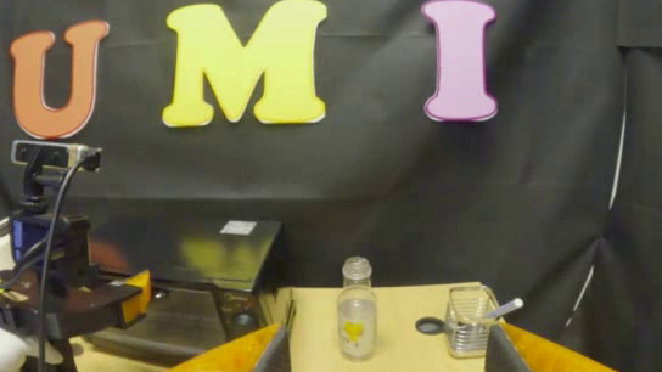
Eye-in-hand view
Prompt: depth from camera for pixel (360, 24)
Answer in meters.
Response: About 0.723 meters.

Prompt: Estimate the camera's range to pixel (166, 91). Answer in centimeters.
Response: About 74.8 centimeters.

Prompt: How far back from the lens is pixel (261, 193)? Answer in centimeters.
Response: About 80.2 centimeters.

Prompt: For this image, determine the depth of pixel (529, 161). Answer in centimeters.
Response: About 78.0 centimeters.

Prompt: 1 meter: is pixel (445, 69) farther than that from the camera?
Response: No.

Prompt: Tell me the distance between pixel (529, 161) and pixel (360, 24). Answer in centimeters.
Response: About 49.8 centimeters.

